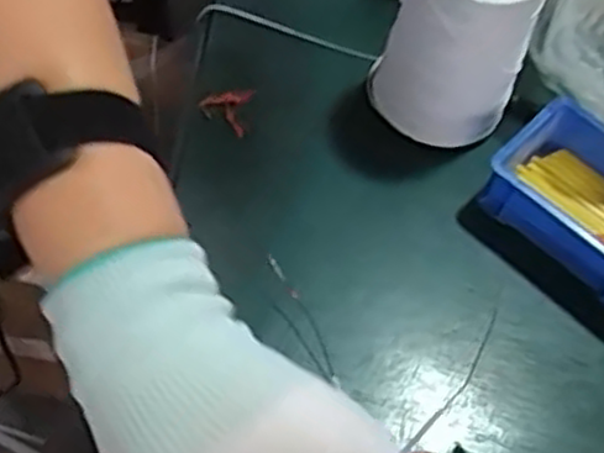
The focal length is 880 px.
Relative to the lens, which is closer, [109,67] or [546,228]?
[109,67]

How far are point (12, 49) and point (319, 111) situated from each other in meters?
0.447

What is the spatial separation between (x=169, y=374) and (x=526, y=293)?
0.433 meters

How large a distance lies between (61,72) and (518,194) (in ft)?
1.333

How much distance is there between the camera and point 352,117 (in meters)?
0.720

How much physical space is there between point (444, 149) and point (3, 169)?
0.448m

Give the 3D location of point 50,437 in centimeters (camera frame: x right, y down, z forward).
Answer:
(-36.6, 30.7, 128.6)

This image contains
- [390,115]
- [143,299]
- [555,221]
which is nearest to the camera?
[143,299]

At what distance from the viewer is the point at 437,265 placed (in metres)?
0.650

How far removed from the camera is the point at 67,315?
272mm

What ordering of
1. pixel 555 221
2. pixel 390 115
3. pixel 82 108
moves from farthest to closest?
pixel 390 115, pixel 555 221, pixel 82 108

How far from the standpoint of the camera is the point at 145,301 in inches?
10.46

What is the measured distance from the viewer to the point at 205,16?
753 millimetres

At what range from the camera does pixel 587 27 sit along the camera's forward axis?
673mm

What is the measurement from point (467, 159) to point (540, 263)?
99 millimetres

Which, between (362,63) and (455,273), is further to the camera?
(362,63)

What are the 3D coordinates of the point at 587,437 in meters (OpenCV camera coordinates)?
(0.189, 0.139, 0.591)

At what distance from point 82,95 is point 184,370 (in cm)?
10.2

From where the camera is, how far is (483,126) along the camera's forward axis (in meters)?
0.680

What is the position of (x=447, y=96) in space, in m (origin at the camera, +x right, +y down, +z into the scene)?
(0.105, -0.094, 0.638)

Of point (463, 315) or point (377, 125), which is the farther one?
point (377, 125)

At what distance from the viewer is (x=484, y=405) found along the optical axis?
0.603 metres

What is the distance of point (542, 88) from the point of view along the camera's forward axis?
2.296 ft
